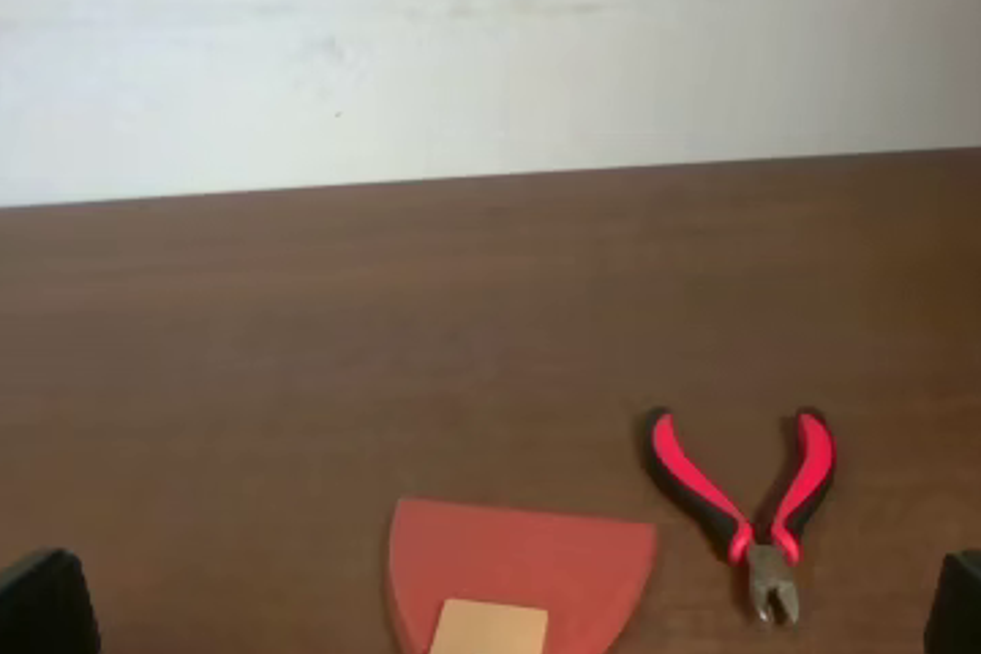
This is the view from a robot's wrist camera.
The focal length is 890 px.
sideways offset the orange scraper vs gripper
Answer:
right by 0.3 centimeters
how far do the fingers have to go forward to get to the orange scraper
Answer:
16.0 centimeters
